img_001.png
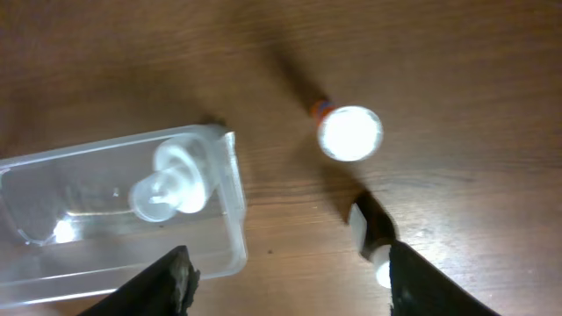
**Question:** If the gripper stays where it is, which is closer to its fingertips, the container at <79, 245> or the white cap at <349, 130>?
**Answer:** white cap

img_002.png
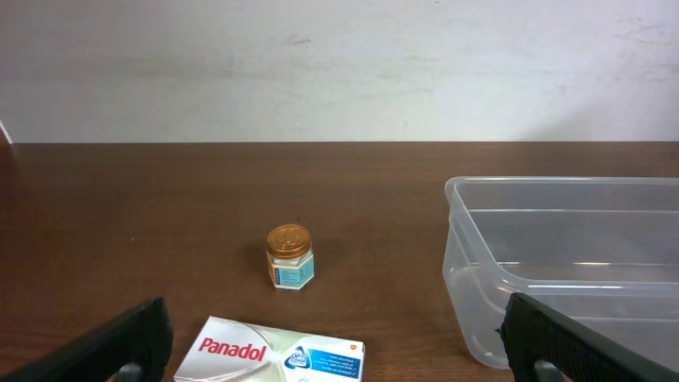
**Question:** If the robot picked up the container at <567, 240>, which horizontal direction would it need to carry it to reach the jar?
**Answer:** left

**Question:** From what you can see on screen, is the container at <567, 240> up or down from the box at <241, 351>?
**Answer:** up

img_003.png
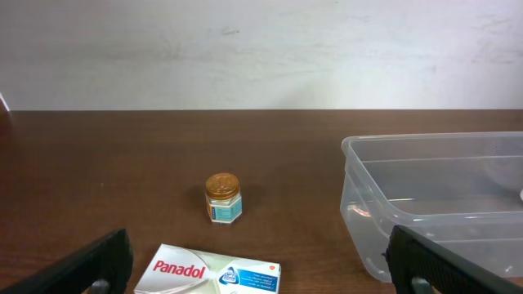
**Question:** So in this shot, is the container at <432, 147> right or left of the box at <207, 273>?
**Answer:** right

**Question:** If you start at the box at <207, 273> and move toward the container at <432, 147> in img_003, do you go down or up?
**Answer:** up

